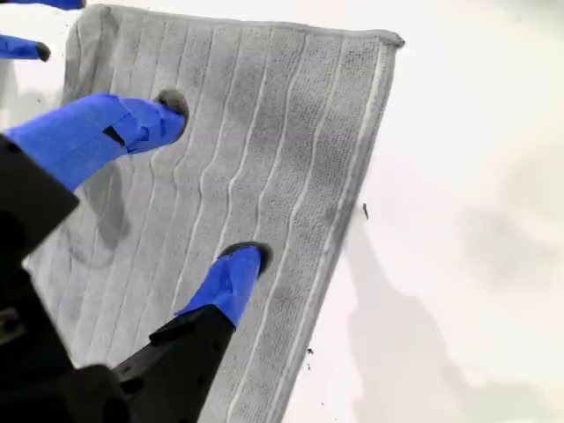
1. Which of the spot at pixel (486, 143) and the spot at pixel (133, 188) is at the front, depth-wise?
the spot at pixel (486, 143)
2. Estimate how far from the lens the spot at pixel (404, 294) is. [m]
0.195 metres
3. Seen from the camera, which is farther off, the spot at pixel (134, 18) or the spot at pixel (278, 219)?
the spot at pixel (134, 18)
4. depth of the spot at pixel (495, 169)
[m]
0.172 metres
